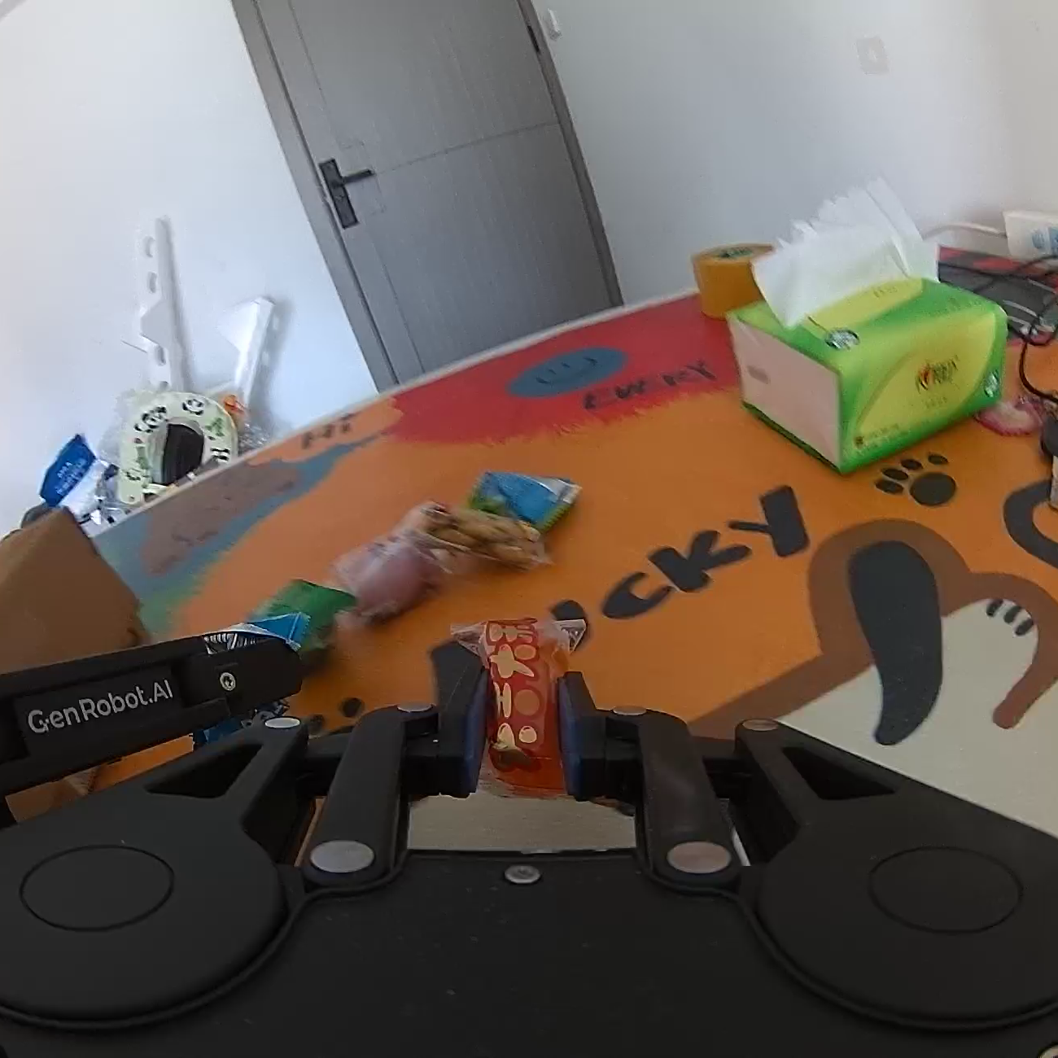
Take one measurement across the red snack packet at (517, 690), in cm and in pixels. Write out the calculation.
Real size ≈ 3.7 cm
Edge pixels: (513, 792), (520, 619)
Size in pixels = √((520 - 513)² + (792 - 619)²) = 173 px
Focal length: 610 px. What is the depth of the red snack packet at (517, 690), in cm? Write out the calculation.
Distance from the camera = focal length · real size / size in pixels = 610 · 3.7 / 173 = 13.0 cm
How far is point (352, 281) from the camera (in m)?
1.721
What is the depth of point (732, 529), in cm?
25.0
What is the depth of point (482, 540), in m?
0.263
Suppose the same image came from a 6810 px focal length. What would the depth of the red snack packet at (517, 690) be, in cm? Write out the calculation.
Distance from the camera = focal length · real size / size in pixels = 6810 · 3.7 / 173 = 145.6 cm
